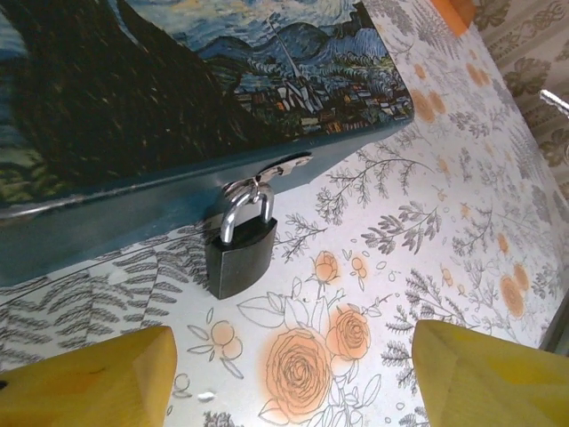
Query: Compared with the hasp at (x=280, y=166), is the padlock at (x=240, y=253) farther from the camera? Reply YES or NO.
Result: YES
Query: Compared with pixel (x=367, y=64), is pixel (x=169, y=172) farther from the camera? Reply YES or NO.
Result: NO
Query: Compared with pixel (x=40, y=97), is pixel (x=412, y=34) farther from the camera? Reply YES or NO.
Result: YES
